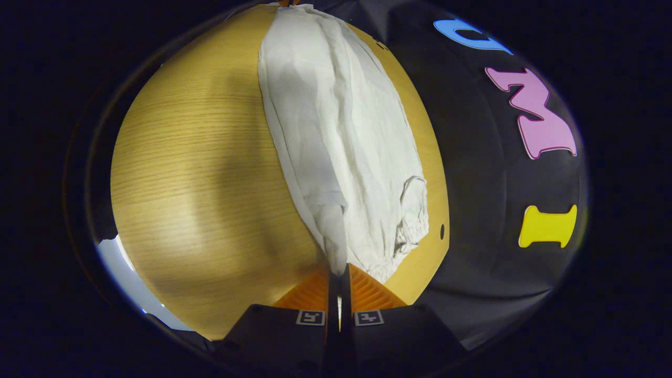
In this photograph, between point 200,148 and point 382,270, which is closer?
point 200,148

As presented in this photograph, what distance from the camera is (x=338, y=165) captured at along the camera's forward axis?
16.6 centimetres

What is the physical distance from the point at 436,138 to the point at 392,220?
1.634ft

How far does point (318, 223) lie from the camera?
142 millimetres

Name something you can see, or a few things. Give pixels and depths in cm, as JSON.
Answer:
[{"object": "cuff", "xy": [336, 252], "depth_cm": 14.1}]

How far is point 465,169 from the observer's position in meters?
0.458

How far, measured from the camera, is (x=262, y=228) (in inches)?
4.63

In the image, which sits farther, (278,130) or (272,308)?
(278,130)

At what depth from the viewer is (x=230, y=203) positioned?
0.103 metres

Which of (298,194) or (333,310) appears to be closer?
(333,310)

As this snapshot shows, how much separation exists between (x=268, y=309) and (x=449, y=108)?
69.3 centimetres

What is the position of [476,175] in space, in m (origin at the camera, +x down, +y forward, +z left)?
(-0.070, 0.424, -0.474)

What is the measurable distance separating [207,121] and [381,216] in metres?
0.213

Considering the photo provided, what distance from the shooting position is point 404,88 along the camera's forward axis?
1.306 feet

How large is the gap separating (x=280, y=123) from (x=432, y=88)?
0.632 meters

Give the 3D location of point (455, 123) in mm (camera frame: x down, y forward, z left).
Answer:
(-275, 428, -409)

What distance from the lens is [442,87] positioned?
0.401 meters

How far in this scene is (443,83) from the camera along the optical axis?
386mm
